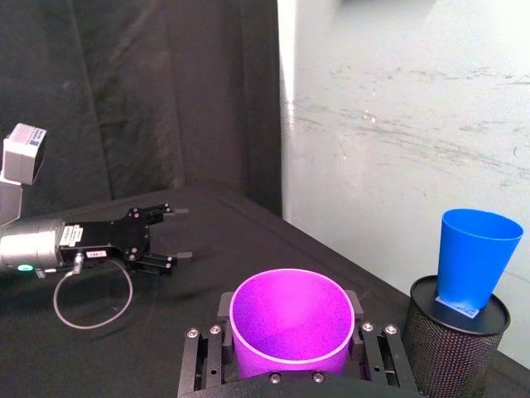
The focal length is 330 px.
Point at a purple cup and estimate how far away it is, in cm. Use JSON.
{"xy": [291, 315], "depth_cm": 16.5}
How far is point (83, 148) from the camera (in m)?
0.730
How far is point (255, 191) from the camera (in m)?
1.040
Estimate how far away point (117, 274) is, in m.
0.516
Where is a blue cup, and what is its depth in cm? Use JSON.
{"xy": [479, 240], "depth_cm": 27.3}
